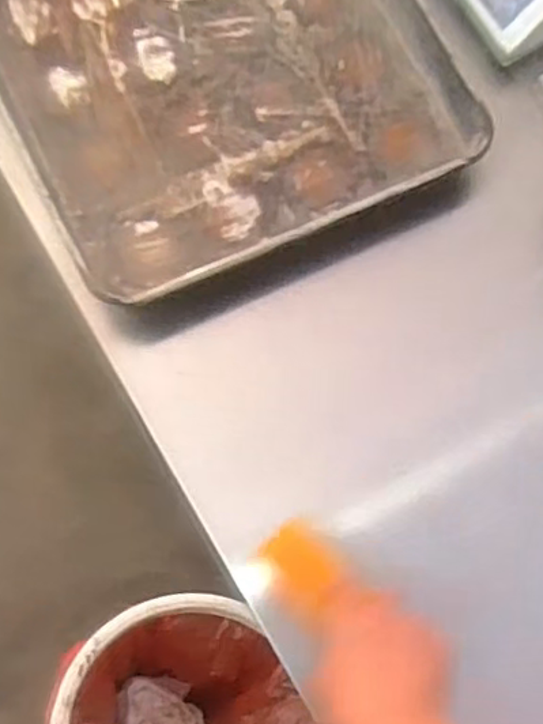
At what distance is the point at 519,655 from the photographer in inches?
26.76

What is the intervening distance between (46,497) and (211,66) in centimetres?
80.9

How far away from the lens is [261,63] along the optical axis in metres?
0.892

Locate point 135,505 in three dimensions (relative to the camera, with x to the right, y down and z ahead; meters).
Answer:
(-0.238, 0.261, 1.407)

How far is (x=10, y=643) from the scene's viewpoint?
1.319m

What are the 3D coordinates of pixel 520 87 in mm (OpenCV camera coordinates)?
(249, -259, 881)

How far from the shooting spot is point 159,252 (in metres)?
0.807

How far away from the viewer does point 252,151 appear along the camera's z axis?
851 mm

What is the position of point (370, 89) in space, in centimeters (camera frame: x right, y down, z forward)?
(9.9, -25.5, 87.7)

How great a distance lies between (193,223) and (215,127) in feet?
0.347

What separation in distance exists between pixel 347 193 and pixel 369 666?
0.477 metres

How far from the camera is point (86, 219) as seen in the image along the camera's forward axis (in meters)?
0.814

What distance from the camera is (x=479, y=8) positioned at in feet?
2.870

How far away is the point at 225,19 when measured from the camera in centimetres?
91.3

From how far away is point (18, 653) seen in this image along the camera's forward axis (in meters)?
1.318

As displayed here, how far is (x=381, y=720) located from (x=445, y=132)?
58.6 centimetres
